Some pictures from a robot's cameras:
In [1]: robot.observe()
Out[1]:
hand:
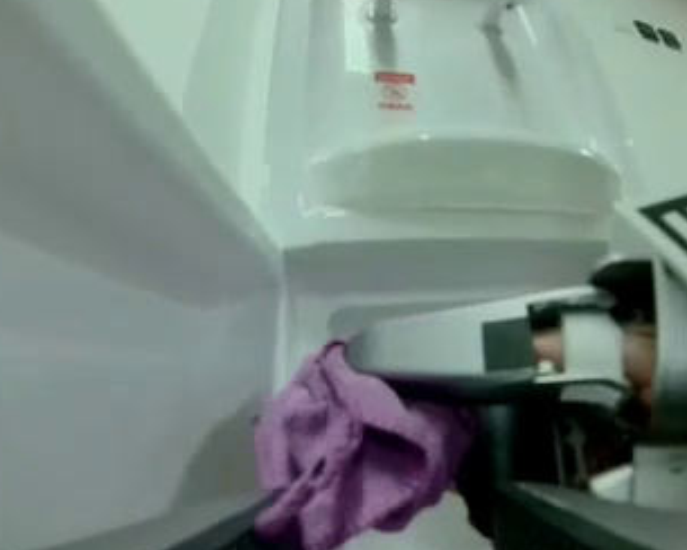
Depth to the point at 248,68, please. about 716 mm
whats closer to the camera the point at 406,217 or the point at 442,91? the point at 406,217
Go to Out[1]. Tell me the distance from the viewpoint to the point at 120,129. about 72 mm
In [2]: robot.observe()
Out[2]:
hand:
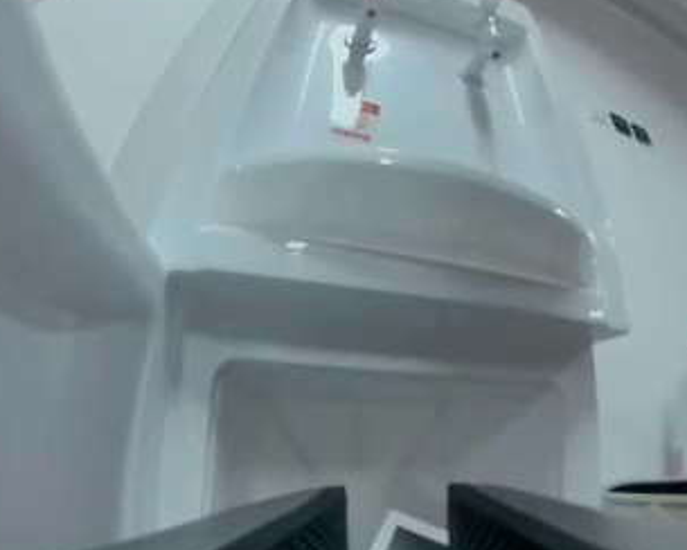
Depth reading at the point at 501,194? about 155 mm
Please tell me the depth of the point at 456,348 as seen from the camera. about 193 mm
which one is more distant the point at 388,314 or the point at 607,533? the point at 388,314
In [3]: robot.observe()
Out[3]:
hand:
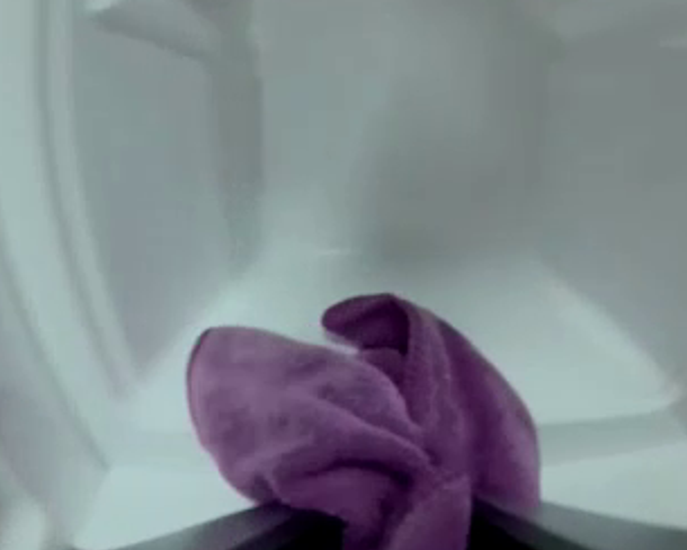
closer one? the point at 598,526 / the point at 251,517 the point at 598,526
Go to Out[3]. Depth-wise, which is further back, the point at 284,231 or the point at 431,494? the point at 284,231
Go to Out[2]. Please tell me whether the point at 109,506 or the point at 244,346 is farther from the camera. the point at 244,346
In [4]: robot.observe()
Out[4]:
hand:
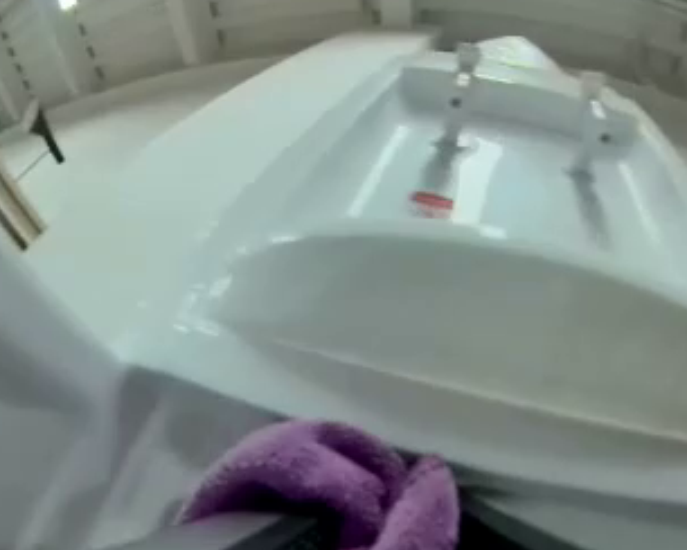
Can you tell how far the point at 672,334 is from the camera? about 69 mm
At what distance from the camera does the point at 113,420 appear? about 96 mm
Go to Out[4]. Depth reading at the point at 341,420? about 86 mm
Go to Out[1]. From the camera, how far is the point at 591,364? about 93 mm
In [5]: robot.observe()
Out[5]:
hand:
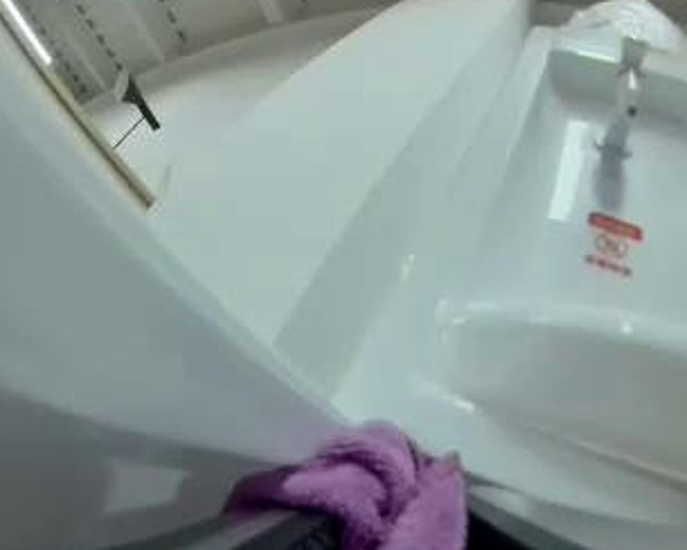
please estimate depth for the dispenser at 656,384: about 72 mm
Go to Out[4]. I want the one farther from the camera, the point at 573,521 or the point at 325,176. the point at 325,176
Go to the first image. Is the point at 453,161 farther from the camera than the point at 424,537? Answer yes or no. no
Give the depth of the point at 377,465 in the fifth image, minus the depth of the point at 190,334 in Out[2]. -85 mm
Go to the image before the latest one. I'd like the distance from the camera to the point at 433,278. about 88 mm
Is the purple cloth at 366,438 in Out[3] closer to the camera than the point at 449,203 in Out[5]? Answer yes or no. yes
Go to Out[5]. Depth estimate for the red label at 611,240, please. about 163 mm
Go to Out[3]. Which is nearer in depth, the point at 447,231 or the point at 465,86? the point at 465,86
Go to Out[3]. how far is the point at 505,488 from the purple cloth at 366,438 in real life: about 47 mm
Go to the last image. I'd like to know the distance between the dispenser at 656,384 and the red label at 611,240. about 123 mm
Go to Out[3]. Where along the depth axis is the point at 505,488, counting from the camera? about 84 mm
